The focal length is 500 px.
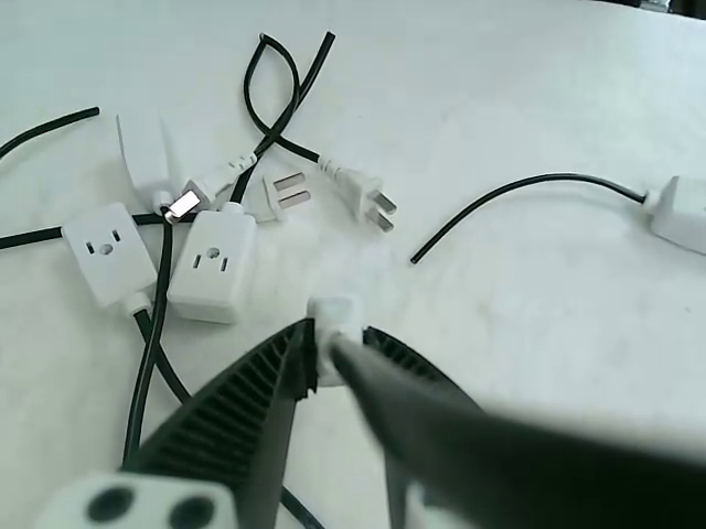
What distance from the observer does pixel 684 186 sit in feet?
0.79

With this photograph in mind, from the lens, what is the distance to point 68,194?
271 mm

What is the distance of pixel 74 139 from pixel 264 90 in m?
0.11

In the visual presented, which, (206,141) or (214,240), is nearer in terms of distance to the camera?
(214,240)

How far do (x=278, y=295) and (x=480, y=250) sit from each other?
0.326 feet

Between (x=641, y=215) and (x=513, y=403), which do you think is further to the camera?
(x=641, y=215)

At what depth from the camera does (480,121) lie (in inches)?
11.28

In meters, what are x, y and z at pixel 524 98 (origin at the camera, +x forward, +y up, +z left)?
(0.295, 0.094, -0.104)

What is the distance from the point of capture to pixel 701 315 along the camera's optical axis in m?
0.22

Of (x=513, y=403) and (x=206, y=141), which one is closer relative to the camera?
(x=513, y=403)

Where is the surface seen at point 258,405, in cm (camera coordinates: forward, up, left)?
(10.4, -3.1, 1.8)

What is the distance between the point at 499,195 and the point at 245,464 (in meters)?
0.21

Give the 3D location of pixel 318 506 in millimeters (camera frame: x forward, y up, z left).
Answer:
(189, -94, 11)

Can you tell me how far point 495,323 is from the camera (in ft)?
0.73

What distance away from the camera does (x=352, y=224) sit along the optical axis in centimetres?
25.3

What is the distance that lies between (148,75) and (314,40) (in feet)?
0.35

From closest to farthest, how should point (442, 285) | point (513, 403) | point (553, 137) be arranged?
1. point (513, 403)
2. point (442, 285)
3. point (553, 137)

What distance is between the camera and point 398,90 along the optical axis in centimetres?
30.1

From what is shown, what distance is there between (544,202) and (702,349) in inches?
3.74

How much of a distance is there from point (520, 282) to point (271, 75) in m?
0.19

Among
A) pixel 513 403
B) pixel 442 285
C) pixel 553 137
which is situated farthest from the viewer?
pixel 553 137

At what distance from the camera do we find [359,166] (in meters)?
0.27

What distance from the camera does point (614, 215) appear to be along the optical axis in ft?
0.83
